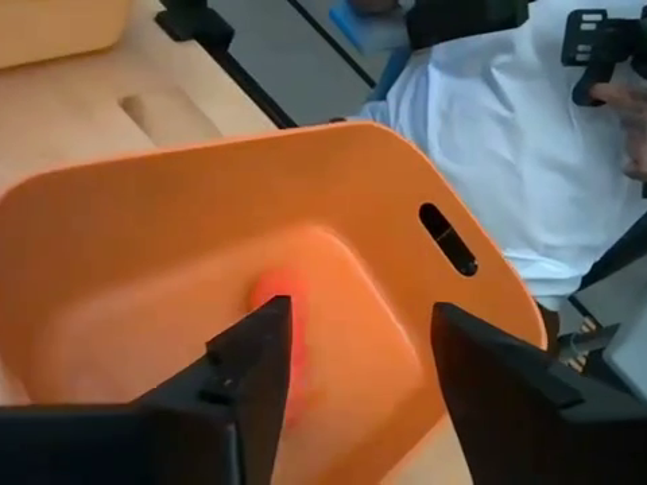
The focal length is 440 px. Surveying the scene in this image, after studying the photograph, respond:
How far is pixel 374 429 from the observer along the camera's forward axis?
0.221 meters

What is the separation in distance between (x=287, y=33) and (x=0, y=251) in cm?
204.7

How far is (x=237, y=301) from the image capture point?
22.5 centimetres

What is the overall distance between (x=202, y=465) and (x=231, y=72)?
319 mm

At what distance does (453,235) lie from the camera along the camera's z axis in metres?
0.231

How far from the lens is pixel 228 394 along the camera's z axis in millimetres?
62

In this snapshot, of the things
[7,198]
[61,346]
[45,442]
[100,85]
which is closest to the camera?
[45,442]

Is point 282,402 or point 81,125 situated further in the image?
point 81,125

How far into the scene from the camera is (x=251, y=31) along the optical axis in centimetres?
181.3

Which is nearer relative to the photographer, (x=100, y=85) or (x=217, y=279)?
(x=217, y=279)

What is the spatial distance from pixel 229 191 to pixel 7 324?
9.7 centimetres

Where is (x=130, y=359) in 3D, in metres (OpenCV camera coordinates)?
(-0.082, 0.050, 0.186)

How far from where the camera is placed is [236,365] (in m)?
0.070

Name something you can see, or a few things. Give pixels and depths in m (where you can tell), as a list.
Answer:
- white shirt (506, 135)
- tray floor (188, 314): 0.209 m
- blurred red block (279, 291)

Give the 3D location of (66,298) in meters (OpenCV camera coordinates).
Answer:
(-0.104, 0.023, 0.178)

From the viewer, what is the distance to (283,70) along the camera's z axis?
1748 millimetres

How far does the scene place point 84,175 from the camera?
0.139m

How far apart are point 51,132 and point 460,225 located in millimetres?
217
